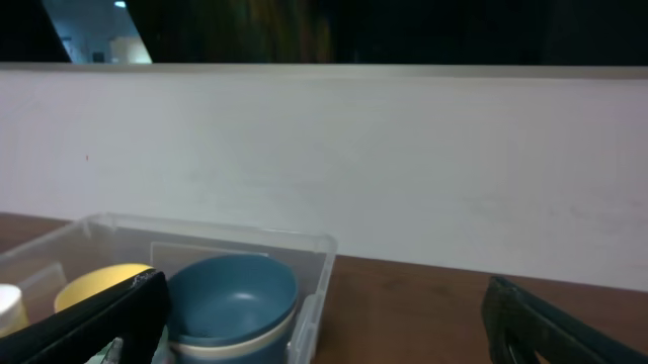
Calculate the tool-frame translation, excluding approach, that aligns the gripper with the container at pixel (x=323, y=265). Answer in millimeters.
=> Shift 1 mm to the right and 192 mm down.
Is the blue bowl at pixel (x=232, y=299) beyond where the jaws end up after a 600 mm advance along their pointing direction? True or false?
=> false
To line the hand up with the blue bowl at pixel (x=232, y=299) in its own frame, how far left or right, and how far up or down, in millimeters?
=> The alignment correction needed for the blue bowl at pixel (x=232, y=299) in the gripper's own frame is 124 mm to the left and 265 mm down.
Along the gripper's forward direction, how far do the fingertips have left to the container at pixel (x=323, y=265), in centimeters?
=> About 25.3 cm, forward only.
